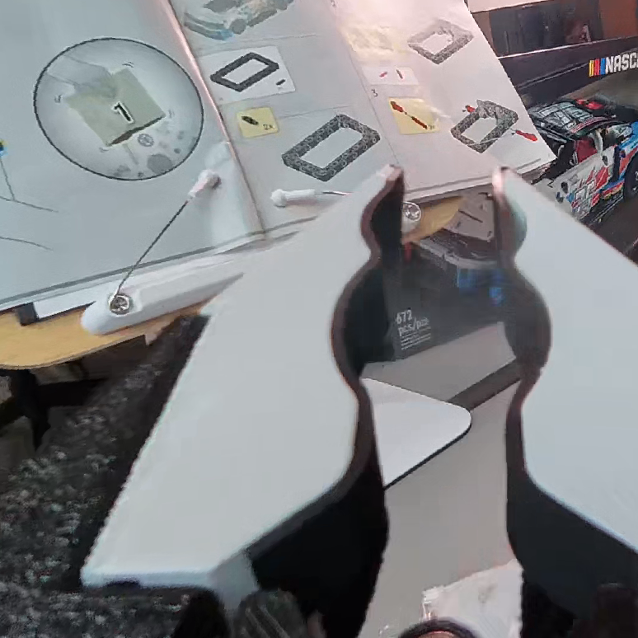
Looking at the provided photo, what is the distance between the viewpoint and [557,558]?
0.073m

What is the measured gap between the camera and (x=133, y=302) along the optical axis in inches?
14.64

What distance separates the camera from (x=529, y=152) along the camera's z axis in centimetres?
50.8

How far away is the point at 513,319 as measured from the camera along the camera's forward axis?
0.343ft

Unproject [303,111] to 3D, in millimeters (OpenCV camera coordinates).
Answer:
(-6, -139, 440)

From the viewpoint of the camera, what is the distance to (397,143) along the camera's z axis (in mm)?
460

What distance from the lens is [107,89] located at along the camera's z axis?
15.83 inches

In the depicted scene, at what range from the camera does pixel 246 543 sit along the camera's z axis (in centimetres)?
7.1

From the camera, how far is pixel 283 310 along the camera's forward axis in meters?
0.099

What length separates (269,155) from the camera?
0.428m
